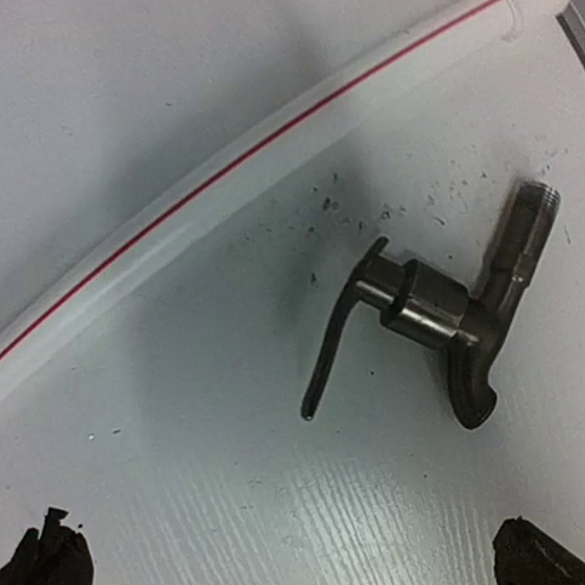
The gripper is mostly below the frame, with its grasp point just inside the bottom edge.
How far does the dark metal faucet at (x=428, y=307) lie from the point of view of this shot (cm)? 18.4 cm
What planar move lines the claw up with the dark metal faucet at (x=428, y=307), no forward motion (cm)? 5.2 cm right, then 0.7 cm up
